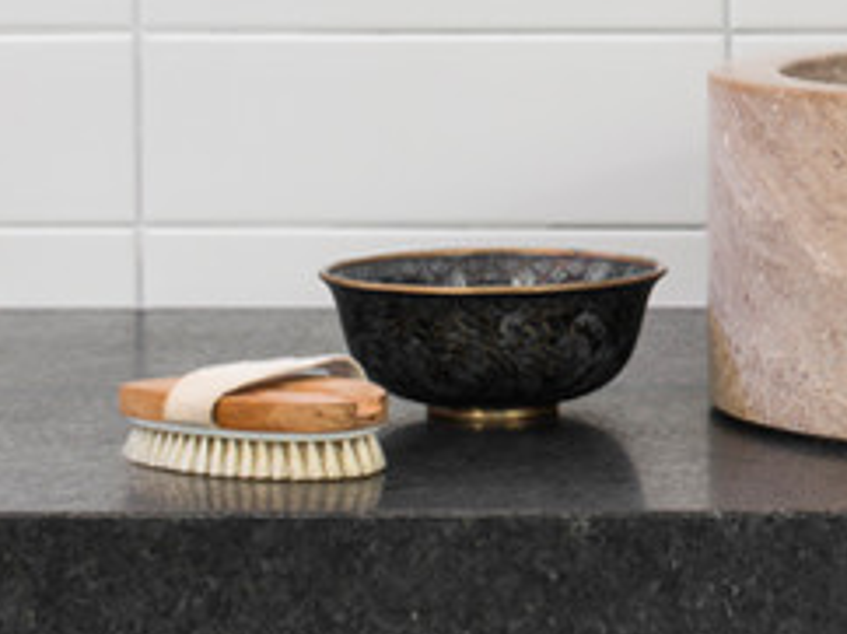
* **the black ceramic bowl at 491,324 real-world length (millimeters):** 138
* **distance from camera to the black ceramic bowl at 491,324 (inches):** 84.5
